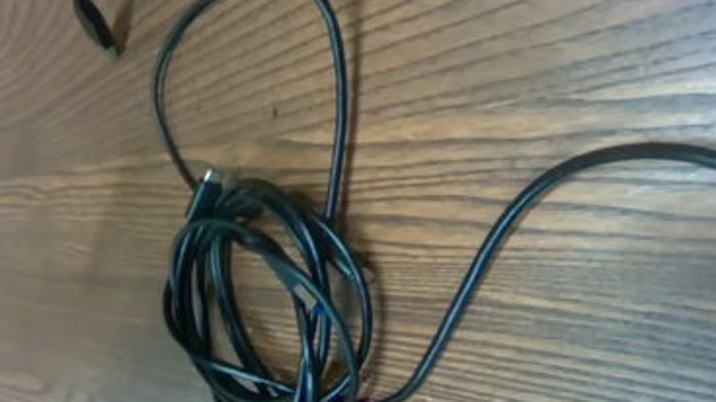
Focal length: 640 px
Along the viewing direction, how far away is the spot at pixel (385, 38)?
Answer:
Around 25.7 cm.
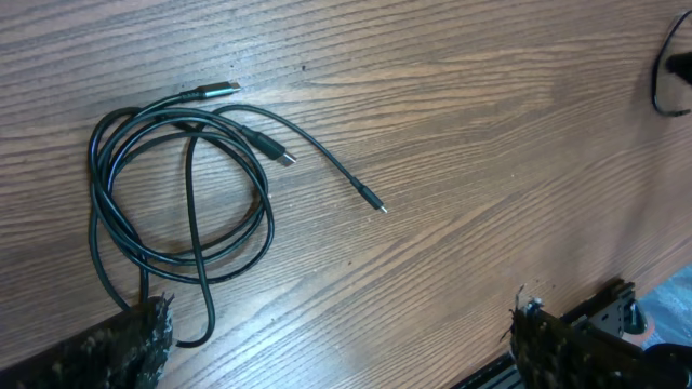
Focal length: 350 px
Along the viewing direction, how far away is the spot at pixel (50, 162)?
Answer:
Around 22.5 cm.
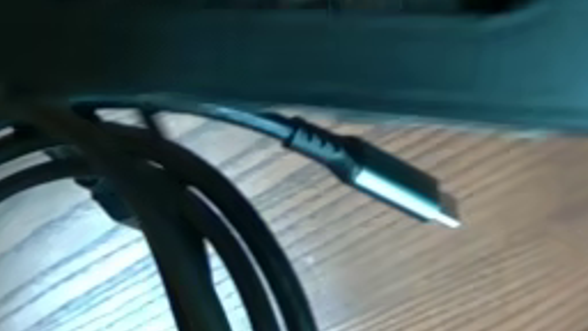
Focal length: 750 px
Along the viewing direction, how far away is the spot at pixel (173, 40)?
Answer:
Around 7.7 cm.
